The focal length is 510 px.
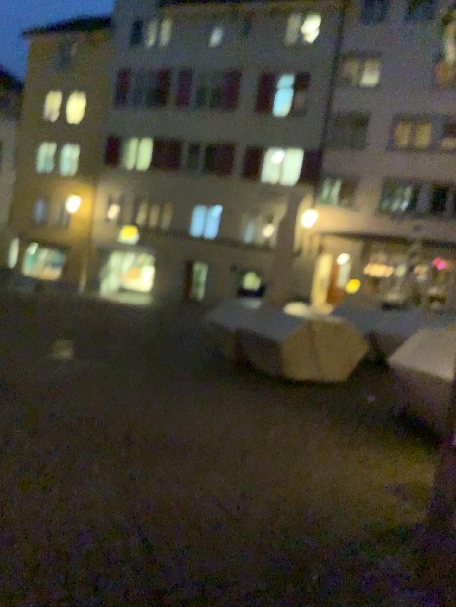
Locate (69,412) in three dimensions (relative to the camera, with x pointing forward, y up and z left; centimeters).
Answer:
(406, -92, 125)

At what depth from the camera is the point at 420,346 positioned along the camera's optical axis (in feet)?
15.5

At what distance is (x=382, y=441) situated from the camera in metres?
4.05

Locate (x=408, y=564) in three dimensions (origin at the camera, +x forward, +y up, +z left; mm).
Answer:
(2371, -1235, -836)

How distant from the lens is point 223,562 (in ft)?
7.34

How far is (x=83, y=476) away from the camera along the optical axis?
2941 millimetres

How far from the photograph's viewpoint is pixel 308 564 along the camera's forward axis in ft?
7.56

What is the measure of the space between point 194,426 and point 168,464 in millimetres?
760

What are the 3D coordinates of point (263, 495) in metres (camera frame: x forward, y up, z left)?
(2.94, -1.14, -0.21)

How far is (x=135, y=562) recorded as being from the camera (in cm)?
216

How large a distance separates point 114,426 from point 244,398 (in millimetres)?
1477

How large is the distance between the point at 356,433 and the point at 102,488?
220 centimetres

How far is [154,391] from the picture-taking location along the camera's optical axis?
15.8 ft

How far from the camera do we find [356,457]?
3648 millimetres

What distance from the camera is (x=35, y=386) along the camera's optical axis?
15.3 feet

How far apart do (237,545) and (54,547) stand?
2.67 ft
